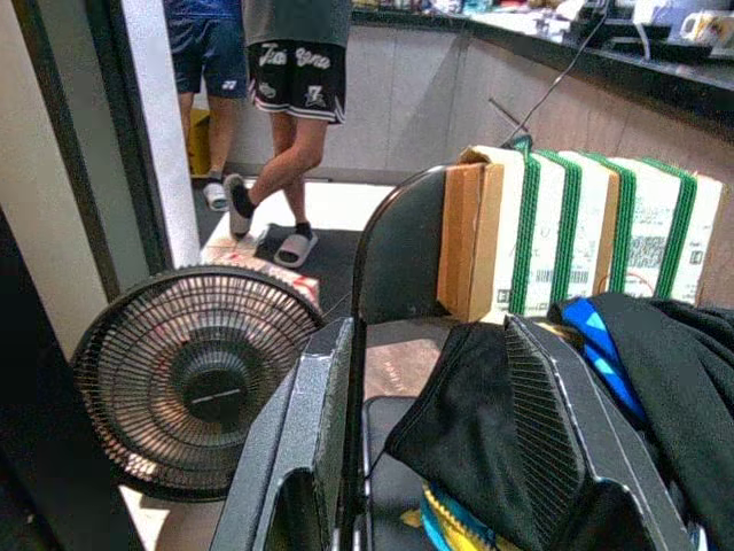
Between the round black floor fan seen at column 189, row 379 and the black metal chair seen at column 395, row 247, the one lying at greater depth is the round black floor fan.
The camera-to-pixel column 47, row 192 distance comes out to 0.798 m.
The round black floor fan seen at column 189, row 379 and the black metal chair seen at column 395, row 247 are 0.317 m apart.
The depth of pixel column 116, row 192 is 0.902 m.
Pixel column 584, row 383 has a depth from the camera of 0.079 m.
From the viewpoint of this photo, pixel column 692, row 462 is 0.186 m away.
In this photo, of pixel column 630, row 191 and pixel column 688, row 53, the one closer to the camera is pixel column 630, row 191.
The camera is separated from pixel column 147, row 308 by 0.564 m.
